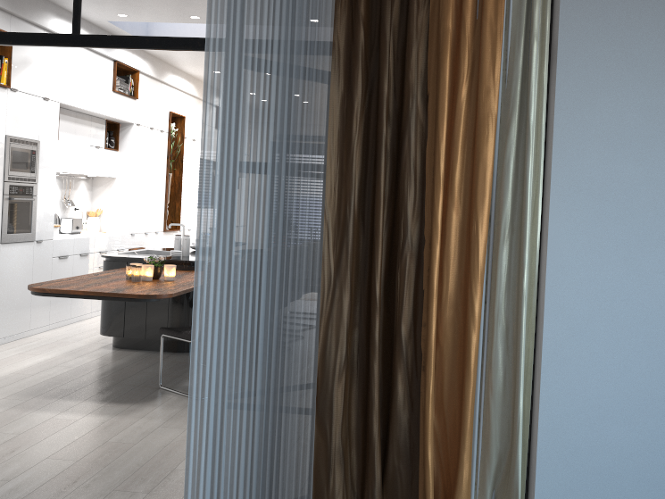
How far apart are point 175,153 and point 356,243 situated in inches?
369

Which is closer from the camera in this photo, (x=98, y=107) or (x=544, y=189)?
(x=544, y=189)

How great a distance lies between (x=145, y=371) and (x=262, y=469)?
148 inches

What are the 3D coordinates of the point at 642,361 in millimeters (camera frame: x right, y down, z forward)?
(1182, 429, 2990)

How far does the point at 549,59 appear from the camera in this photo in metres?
3.18

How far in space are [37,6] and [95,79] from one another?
589 cm

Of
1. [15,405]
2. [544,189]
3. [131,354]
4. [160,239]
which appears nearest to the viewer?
[544,189]

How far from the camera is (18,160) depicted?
26.1 feet

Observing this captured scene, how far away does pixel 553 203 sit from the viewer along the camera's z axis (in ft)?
9.87

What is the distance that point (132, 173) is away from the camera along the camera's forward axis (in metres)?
10.4

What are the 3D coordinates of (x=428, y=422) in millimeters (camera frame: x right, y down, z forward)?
(357, 638, 2937)

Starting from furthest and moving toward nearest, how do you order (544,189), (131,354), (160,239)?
(160,239)
(131,354)
(544,189)

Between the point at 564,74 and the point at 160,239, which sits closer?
the point at 564,74

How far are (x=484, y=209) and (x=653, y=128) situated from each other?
0.73 meters

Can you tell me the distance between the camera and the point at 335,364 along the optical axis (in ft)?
9.68

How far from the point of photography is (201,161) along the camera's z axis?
3.17m

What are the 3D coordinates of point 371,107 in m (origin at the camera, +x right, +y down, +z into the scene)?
(0.15, -0.54, 2.99)

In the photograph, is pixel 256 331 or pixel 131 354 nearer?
pixel 256 331

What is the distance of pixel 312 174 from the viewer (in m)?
3.11

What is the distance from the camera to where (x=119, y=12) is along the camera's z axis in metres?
3.45

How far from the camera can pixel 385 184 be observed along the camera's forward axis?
295cm

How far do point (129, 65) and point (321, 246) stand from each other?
7.62m

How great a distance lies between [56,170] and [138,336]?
98.4 inches
